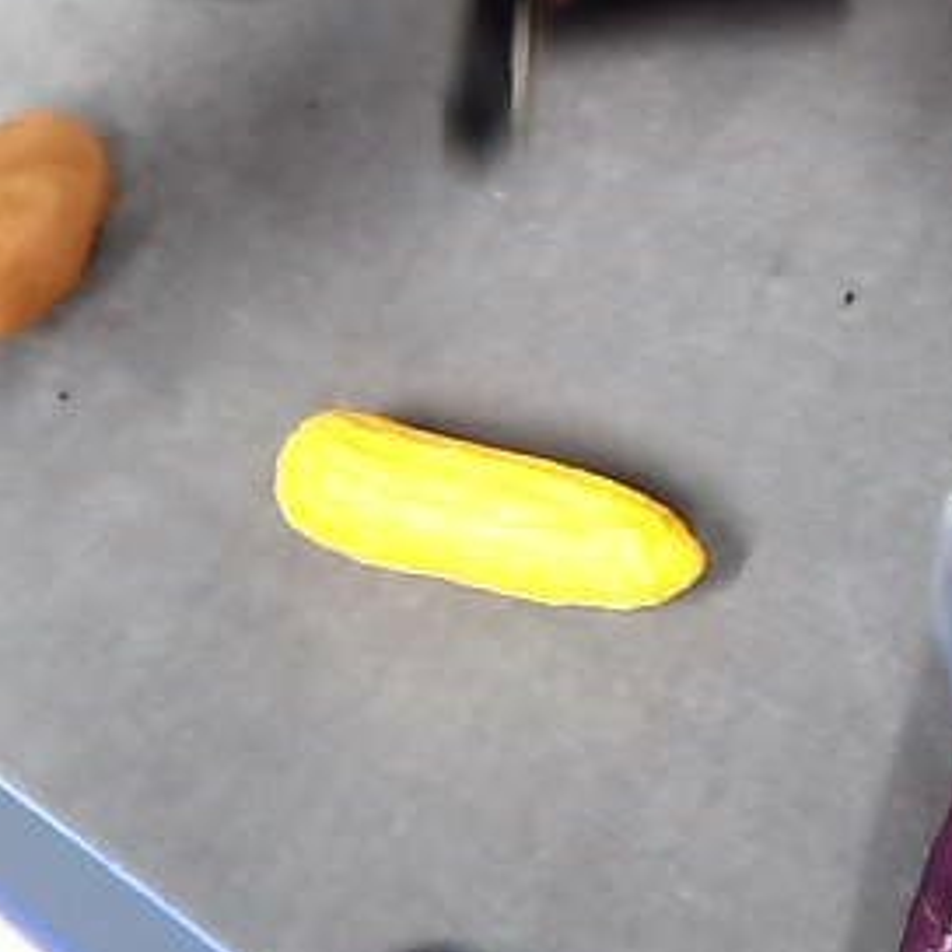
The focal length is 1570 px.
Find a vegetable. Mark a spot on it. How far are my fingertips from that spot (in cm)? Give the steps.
Where the fingertips would meet: at (415, 547), depth ≈ 13.4 cm
Vegetable: at (400, 495), depth ≈ 46.4 cm
Forward = object depth − fingertip depth = 46.4 − 13.4 = 33.0 cm
Right of the fingertips ≈ -0.5 cm
Down from the fingertips ≈ 4.8 cm
Total distance = √(forward² + right² + down²) = √(33.0² + (-0.5)² + 4.8²) = 33.4 cm
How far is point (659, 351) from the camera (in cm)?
49.8
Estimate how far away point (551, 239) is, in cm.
53.1
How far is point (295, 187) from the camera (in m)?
0.58
